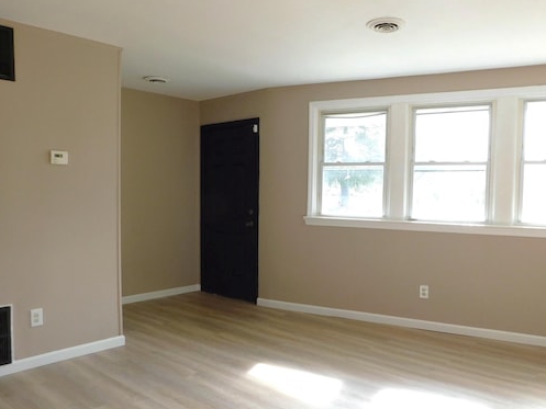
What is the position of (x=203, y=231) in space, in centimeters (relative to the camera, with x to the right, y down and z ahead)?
(-89, 36, 571)

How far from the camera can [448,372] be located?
10.0 ft

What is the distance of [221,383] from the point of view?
2.94 metres

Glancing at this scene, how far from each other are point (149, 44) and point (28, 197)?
4.75 ft

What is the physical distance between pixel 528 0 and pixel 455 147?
1.72 meters

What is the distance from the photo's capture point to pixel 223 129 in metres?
5.40

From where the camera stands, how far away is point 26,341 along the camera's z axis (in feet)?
10.5

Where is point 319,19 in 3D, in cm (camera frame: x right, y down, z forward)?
(30, -120, 285)

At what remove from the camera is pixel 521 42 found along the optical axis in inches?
121

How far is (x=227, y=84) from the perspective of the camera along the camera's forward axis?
188 inches

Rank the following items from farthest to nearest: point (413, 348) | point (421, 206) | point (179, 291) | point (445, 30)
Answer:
point (179, 291) > point (421, 206) > point (413, 348) > point (445, 30)

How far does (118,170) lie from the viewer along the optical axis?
145 inches

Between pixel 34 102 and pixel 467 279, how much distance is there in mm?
3801

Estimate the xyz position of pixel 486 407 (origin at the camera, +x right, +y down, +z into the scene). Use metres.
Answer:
(1.30, 1.24, 2.52)

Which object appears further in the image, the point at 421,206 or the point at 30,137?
the point at 421,206

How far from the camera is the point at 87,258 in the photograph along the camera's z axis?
11.6ft

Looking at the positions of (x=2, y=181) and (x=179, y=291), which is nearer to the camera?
(x=2, y=181)

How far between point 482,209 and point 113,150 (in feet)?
10.7

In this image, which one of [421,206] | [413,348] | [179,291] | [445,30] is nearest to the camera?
[445,30]

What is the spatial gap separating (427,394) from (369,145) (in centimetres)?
253

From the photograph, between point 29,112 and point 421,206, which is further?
point 421,206

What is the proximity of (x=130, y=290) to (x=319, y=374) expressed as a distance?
2.83 metres

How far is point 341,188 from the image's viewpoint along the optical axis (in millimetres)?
4625
